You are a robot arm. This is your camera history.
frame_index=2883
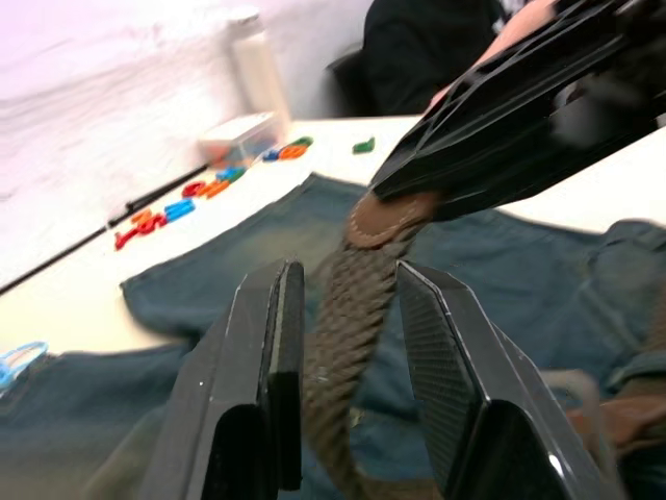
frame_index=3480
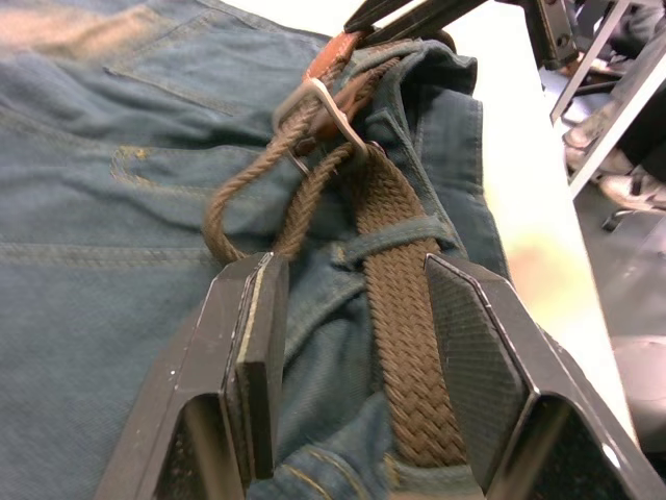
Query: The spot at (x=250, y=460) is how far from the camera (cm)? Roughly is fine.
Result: 7 centimetres
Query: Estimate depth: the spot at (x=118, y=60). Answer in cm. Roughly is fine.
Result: 32 centimetres
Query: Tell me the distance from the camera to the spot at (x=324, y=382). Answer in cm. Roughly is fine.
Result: 14 centimetres
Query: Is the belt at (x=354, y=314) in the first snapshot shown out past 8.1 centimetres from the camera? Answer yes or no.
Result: Yes
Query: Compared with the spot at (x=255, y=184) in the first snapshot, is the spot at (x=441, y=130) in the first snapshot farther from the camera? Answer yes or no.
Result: No
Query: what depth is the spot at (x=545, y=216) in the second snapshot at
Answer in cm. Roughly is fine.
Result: 25 centimetres
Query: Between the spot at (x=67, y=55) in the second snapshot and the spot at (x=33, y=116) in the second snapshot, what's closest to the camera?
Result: The spot at (x=33, y=116) in the second snapshot
